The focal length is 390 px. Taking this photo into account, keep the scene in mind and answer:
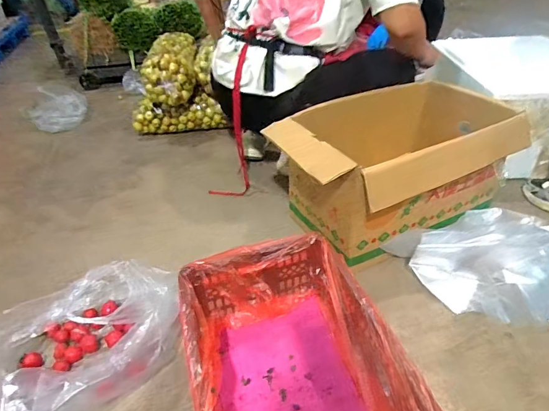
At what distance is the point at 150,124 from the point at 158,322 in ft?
3.79

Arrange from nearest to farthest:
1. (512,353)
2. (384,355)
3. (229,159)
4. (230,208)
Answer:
(384,355), (512,353), (230,208), (229,159)

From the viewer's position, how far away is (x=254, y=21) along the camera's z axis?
1071mm

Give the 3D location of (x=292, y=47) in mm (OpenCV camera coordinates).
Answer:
(49, -429, 1058)

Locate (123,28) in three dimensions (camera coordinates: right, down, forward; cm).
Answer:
(-81.7, -95.9, 212.8)

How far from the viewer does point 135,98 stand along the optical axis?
7.405ft

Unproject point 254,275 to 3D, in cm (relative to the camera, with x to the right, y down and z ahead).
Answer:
(-4.0, 13.9, 76.3)

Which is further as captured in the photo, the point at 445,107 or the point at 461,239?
the point at 445,107

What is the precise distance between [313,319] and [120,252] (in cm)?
57.4

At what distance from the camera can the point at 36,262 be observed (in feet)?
3.43

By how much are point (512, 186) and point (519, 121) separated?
405 mm

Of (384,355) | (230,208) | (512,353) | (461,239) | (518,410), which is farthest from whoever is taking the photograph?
(230,208)

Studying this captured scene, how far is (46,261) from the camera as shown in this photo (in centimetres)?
104.7

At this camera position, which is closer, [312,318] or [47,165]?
[312,318]

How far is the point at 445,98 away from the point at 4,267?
1302mm

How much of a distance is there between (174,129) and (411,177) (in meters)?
1.16

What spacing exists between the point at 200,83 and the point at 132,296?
1.04 meters

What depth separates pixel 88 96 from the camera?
6.675ft

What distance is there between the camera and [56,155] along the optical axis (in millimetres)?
1597

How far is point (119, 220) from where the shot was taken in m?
1.16

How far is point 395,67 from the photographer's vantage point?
4.059 feet

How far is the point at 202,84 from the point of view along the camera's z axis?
5.264 feet

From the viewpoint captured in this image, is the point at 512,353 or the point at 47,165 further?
the point at 47,165
